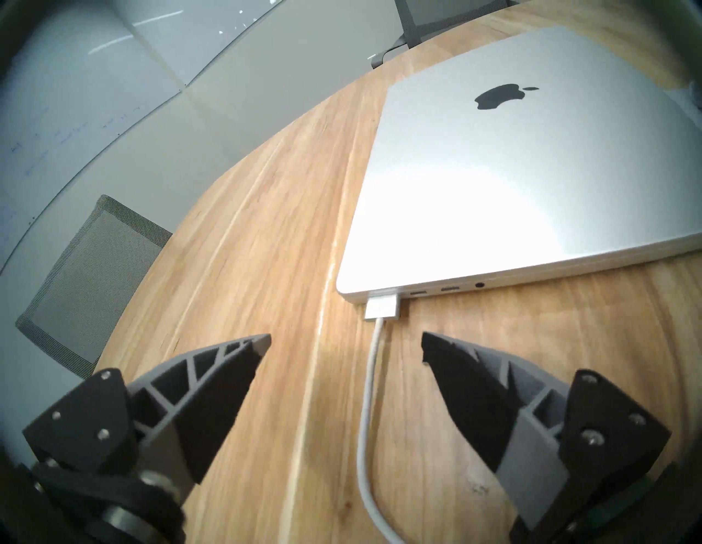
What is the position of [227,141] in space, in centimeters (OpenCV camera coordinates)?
(-111.7, -116.2, 235.7)

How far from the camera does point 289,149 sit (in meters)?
0.453

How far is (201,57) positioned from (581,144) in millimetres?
2739

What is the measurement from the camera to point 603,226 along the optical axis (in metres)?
0.088

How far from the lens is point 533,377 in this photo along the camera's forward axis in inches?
2.66

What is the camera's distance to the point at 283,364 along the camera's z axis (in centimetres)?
15.9

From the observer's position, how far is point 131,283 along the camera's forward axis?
66.4 cm

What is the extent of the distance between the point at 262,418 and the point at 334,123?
409 mm

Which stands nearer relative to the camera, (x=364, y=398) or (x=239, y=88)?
(x=364, y=398)

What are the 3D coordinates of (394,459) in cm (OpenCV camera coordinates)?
(1.8, 7.6, 9.7)

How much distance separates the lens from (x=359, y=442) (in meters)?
0.106

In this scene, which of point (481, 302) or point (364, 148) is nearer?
point (481, 302)

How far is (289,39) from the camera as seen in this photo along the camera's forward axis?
1756mm

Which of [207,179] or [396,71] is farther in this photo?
[207,179]

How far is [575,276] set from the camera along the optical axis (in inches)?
3.90

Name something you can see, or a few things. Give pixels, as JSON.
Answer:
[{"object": "white charging cable", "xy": [367, 399]}]

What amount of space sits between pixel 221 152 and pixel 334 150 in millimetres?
2408

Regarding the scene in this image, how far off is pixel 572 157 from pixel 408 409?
142 millimetres
